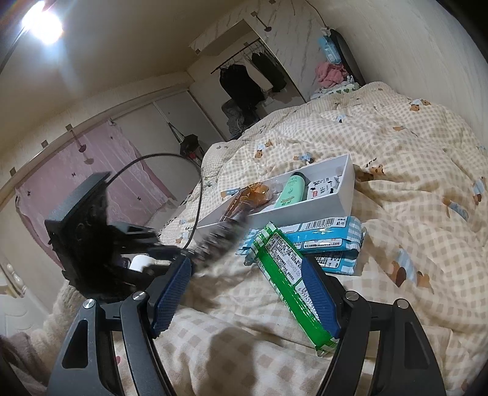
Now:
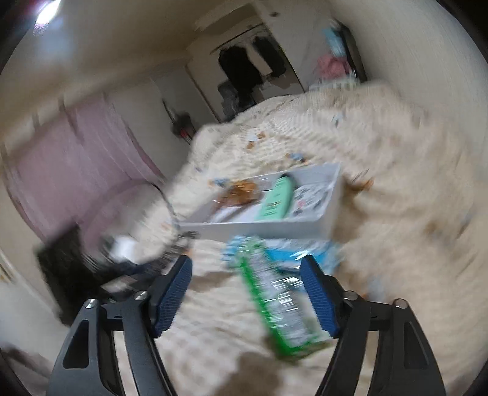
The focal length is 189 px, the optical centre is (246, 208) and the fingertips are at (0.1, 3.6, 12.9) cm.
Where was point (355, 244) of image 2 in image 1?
[375, 222]
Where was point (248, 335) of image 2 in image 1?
[270, 327]
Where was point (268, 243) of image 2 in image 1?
[285, 229]
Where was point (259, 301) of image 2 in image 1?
[281, 287]
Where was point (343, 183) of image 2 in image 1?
[354, 172]
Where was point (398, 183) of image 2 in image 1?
[406, 166]
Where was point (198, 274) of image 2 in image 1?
[215, 273]
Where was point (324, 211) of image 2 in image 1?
[339, 189]
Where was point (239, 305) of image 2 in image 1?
[259, 298]
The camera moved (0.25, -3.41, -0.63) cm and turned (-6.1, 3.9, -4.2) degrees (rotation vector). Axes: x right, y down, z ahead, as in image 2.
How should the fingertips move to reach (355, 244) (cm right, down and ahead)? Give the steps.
Match in image 1: (375, 222)
Lens distortion: large, but it has little effect on this depth
Without the rotation = (375, 222) rotated by (6.1, -3.9, 4.2) degrees = (356, 210)
Parallax in y = 210 - 244 = -34 px
Pixels from centre = 210 - 208 = 2 px
Depth = (focal length * move down - pixels from centre * move ahead) / parallax = (189 * (-3.41) - 2 * (-0.63)) / (-34) = (-644.49 - (-1.26)) / (-34) = -643.23 / (-34) = 18.9 cm
Right of the camera ~ 12.7 cm
Down from the camera ~ 4.2 cm
From the fingertips = (right, down, depth) - fingertips = (12.7, 4.2, 18.9) - (0.1, 3.6, 12.9) = (12.6, 0.6, 6.0) cm
Between the fingers? no
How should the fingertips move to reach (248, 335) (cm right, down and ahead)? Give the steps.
Match in image 1: (270, 327)
Lens distortion: too large to triangulate
Depth ~ 13.4 cm
Right of the camera ~ 0.2 cm
Down from the camera ~ 10.9 cm
From the fingertips = (right, down, depth) - fingertips = (0.2, 10.9, 13.4) - (0.1, 3.6, 12.9) = (0.1, 7.3, 0.5) cm
Between the fingers? no
